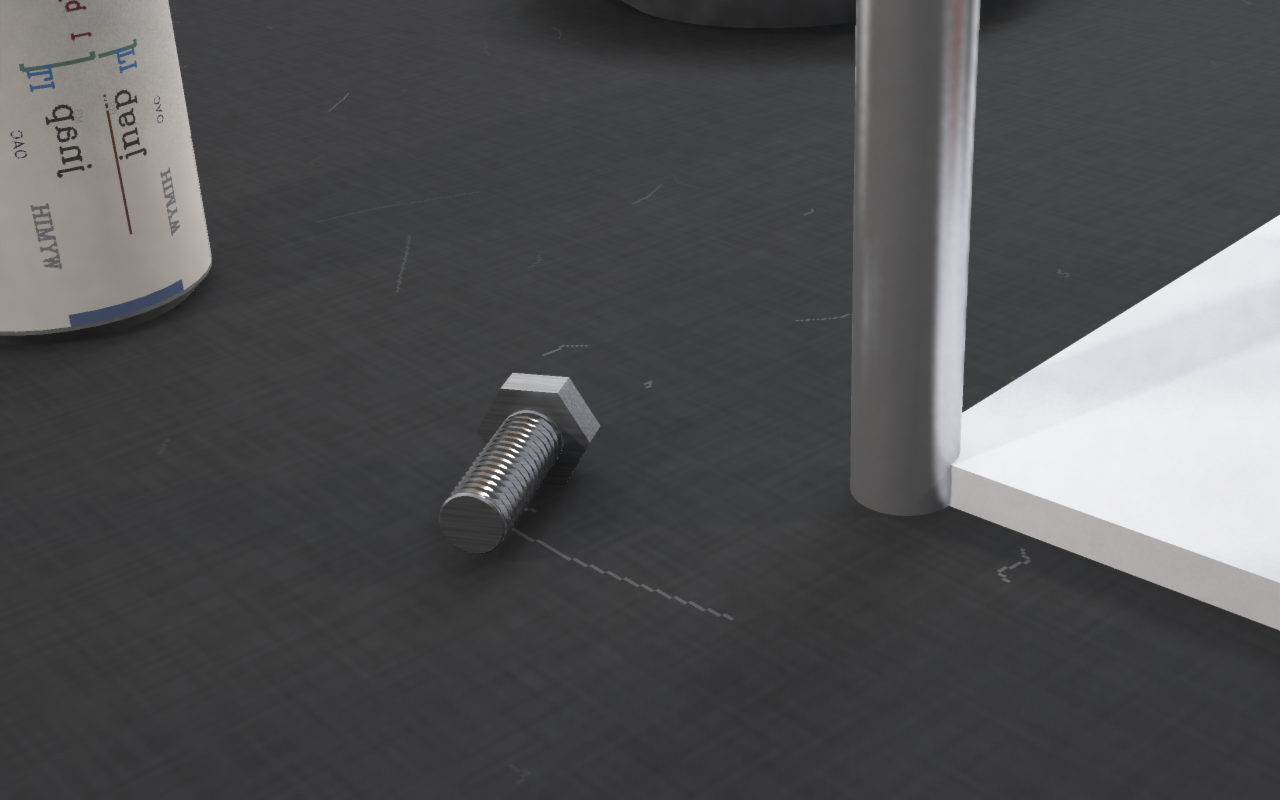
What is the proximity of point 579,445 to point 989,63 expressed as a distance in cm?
29.9

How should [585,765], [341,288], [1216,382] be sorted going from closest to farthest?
[585,765] → [1216,382] → [341,288]

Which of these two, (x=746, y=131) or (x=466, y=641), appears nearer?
(x=466, y=641)

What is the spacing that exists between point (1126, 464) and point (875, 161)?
7.0 cm

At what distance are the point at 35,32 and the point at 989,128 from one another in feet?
0.87

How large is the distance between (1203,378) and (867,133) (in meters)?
0.09

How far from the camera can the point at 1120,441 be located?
293mm

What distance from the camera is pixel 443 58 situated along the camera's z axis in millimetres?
581

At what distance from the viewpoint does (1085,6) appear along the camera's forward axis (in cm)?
60.7

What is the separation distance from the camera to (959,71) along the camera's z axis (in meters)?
0.26

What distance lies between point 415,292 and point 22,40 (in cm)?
10.1

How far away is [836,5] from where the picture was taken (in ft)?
1.90

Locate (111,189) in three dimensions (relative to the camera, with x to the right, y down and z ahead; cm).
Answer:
(-11.4, -4.6, 36.2)

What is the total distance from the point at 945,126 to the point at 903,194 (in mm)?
12

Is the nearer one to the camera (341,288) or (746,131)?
(341,288)

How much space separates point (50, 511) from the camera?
11.97 inches

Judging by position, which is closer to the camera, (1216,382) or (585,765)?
(585,765)

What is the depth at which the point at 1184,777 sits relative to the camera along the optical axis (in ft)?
0.74

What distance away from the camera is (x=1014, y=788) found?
224 millimetres

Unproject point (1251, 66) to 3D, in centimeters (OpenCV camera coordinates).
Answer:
(19.3, -10.5, 52.7)

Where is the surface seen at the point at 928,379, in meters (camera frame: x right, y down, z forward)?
(0.048, -0.003, 0.278)

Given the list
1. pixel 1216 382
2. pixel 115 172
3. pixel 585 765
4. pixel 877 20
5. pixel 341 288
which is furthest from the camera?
pixel 341 288

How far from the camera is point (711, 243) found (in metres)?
0.41
